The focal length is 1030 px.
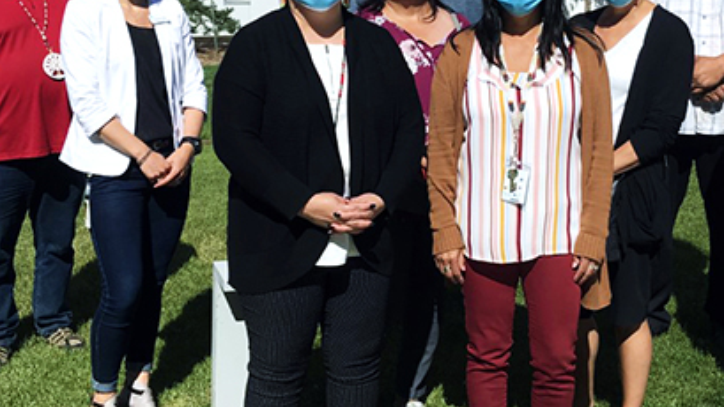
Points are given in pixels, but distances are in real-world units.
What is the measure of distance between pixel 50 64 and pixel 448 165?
8.43 ft

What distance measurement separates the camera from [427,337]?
4.86 m

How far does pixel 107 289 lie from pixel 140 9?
4.00ft

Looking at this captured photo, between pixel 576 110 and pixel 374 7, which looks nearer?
pixel 576 110

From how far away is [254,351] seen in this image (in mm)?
3839

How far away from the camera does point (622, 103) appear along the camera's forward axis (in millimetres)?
4258

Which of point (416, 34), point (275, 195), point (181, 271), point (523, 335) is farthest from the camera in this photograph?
point (181, 271)

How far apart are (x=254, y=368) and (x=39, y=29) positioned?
2539 mm

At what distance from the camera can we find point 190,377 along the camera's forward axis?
18.0 feet

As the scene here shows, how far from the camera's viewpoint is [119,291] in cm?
448

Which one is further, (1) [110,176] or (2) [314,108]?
(1) [110,176]

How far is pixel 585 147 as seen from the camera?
382 cm

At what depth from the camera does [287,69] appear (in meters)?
3.60

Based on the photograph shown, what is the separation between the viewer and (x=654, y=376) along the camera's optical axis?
534 cm

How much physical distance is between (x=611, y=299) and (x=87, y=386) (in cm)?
268

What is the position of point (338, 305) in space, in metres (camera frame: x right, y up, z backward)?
(-0.08, -0.38, -3.84)

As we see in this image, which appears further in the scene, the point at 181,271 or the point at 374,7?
the point at 181,271

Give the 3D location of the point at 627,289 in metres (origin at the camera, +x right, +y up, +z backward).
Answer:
(1.14, -0.37, -4.38)

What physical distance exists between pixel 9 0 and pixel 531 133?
3025 mm

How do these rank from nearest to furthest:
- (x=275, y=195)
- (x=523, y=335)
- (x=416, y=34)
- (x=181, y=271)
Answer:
(x=275, y=195) < (x=416, y=34) < (x=523, y=335) < (x=181, y=271)

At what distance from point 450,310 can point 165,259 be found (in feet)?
7.35

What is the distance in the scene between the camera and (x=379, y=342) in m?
3.94

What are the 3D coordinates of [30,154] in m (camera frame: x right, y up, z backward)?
(-1.69, 0.25, -5.43)
